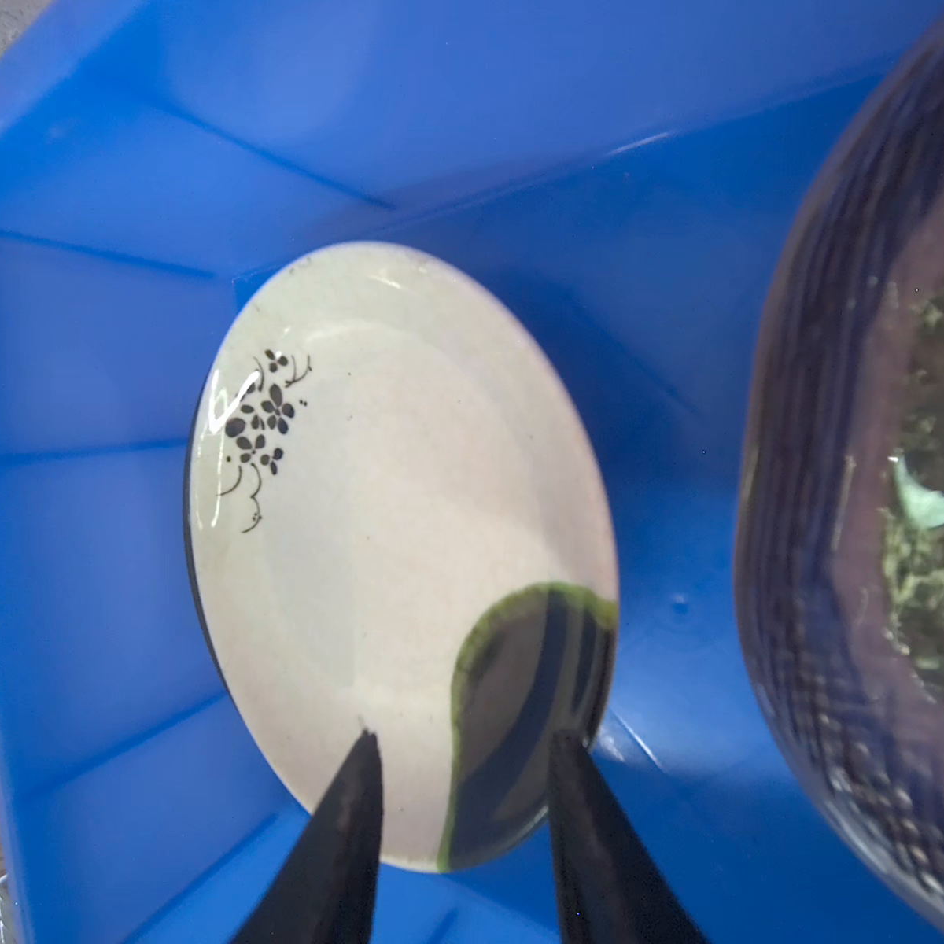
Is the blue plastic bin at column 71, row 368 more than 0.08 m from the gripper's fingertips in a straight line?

Yes

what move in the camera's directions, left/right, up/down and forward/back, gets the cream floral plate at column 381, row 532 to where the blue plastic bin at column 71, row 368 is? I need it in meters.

Left by 0.102 m, up by 0.048 m, forward by 0.010 m

